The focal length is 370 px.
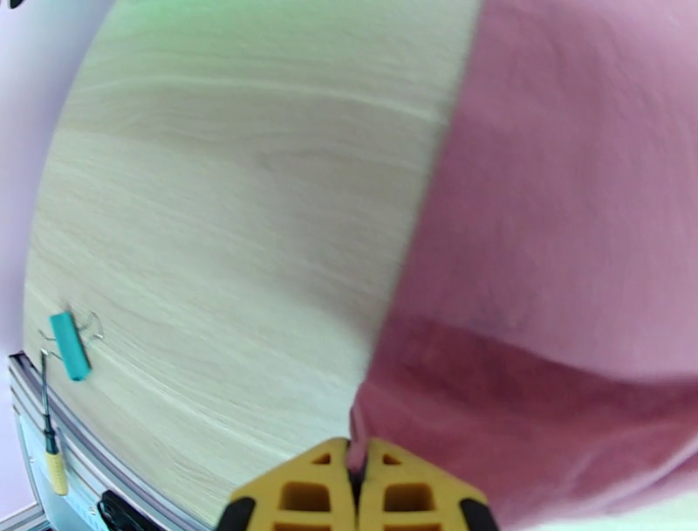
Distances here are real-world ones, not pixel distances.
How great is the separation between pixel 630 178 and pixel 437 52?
111 mm

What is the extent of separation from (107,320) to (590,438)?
11.42 inches

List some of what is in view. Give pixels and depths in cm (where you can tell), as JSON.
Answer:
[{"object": "small screwdriver", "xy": [51, 437]}, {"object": "teal clip", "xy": [69, 346], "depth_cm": 19.5}]

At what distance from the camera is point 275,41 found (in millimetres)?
166

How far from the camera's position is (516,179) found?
144 mm

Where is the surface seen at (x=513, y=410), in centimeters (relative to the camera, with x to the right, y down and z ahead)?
(7.2, 6.3, 14.7)

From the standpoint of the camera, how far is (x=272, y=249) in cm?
16.9

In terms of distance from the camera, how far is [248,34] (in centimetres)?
17.0

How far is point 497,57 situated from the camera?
14.2cm

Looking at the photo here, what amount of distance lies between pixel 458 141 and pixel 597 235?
0.249 feet

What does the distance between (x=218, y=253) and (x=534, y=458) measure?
0.610ft

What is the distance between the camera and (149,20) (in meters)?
0.190

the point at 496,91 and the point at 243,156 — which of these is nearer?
the point at 496,91

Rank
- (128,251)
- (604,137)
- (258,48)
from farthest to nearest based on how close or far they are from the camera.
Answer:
(128,251) → (258,48) → (604,137)

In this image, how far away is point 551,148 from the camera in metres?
0.139

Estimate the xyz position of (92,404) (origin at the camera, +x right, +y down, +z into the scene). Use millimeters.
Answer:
(-203, 101, 209)

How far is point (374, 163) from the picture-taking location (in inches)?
6.19

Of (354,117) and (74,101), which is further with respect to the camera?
(74,101)
